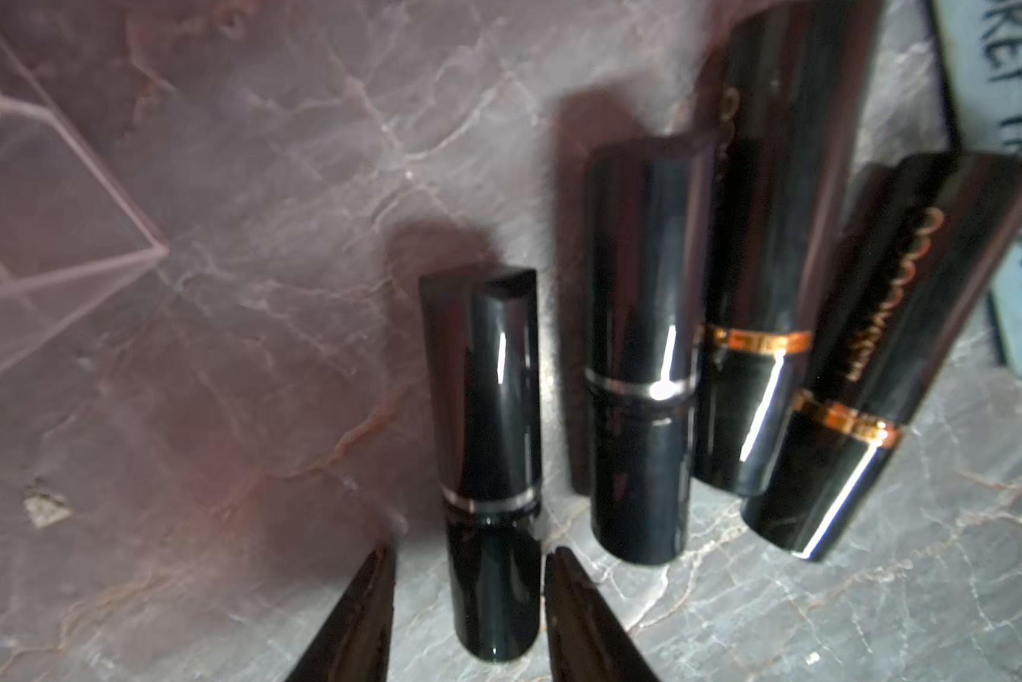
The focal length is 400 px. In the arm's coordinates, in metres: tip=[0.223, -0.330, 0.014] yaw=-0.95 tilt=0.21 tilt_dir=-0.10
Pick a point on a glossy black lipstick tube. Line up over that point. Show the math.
Glossy black lipstick tube: at (500, 562)
Going straight down, the gripper lands at: (470, 567)
Error right in the picture ≈ 0.004 m
Error up in the picture ≈ 0.017 m
Picture right, in the arm's axes = (cos(yaw), sin(yaw)) = (cos(-0.95), sin(-0.95)) = (0.582, -0.813)
Picture up, in the arm's axes = (-sin(yaw), cos(yaw)) = (0.813, 0.582)
Move = error right × picture right + error up × picture up = 0.004 × (0.582, -0.813) + 0.017 × (0.813, 0.582) = (0.016, 0.007) m
Target = tip + move = (0.223, -0.330) + (0.016, 0.007) = (0.239, -0.323) m
Length of the move = √(0.016² + 0.007²) = 0.017 m
Lined up before the move (within 0.02 m)? 0.017 < 0.02, so yes
